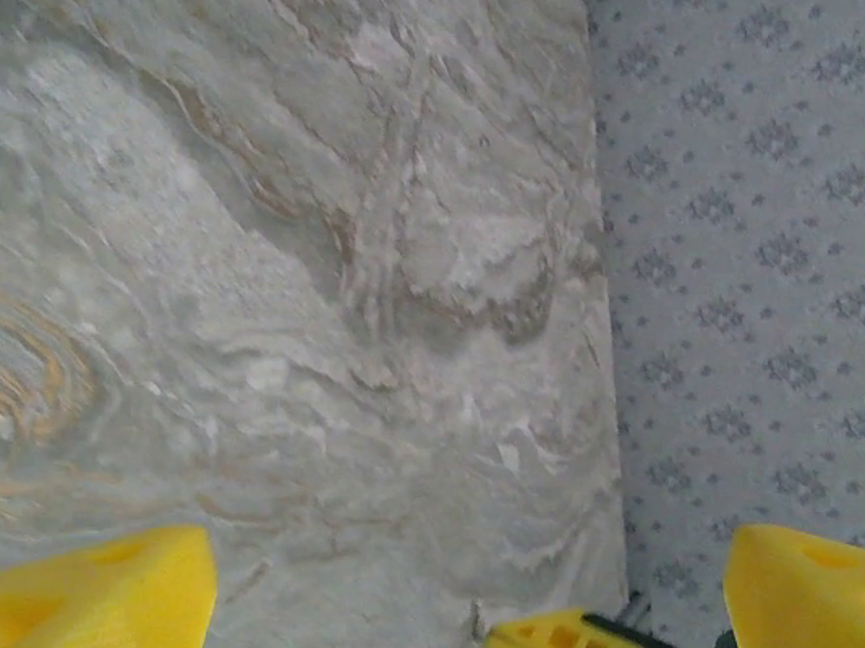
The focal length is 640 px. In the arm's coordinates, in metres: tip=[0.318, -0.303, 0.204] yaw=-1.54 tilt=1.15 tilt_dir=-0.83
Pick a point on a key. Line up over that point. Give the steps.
Key: pixel (470, 645)
Going straight down, the gripper lands: left of the picture
Offset right in the picture ~ 0.317 m
Offset up in the picture ~ -0.123 m
Picture right, in the arm's axes = (cos(yaw), sin(yaw)) = (cos(-1.54), sin(-1.54)) = (0.031, -1.000)
Picture up, in the arm's axes = (-sin(yaw), cos(yaw)) = (1.000, 0.031)
Move = offset right * picture right + offset up * picture up = 0.317 * (0.031, -1.000) + (-0.123) * (1.000, 0.031) = (-0.113, -0.321) m
Target = tip + move = (0.318, -0.303) + (-0.113, -0.321) = (0.205, -0.624) m
Distance to move = sqrt((-0.113)**2 + (-0.321)**2) = 0.340 m
Lined up before the move (within 0.02 m)? 0.340 >= 0.02, so no
